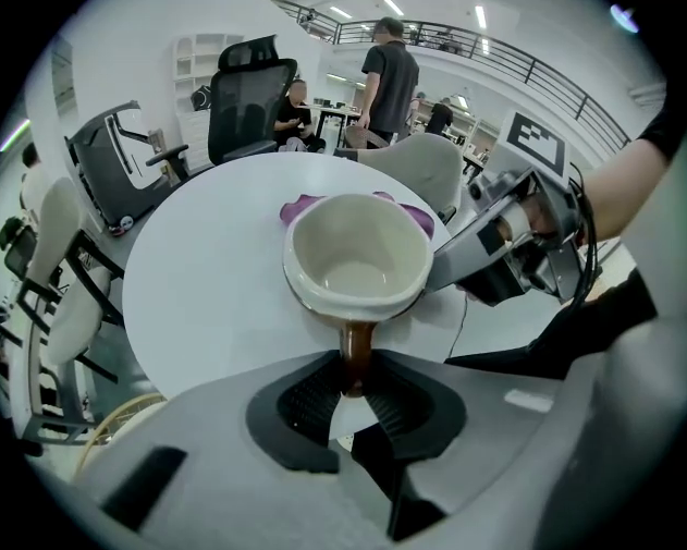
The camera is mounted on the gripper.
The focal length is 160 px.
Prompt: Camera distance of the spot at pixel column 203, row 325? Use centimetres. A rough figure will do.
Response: 12 cm

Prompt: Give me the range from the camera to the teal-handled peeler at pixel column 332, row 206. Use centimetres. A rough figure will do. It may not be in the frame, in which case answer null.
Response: null

